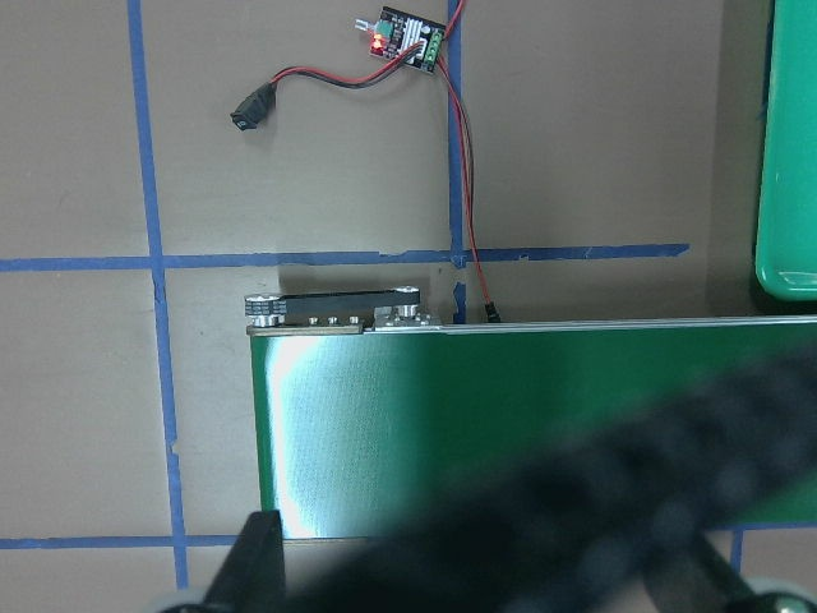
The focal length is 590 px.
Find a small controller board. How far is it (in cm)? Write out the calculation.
Position in the image: (398, 31)
Endpoints: (372, 28), (439, 50)
Size in pixels = √((439 − 372)² + (50 − 28)²) = 71 px
Real size ≈ 5.3 cm
Depth = focal length × real size ÷ size in pixels = 590 × 5.3 ÷ 71 = 44.0 cm
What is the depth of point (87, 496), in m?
0.505
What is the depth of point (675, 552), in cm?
12.7
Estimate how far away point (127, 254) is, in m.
0.474
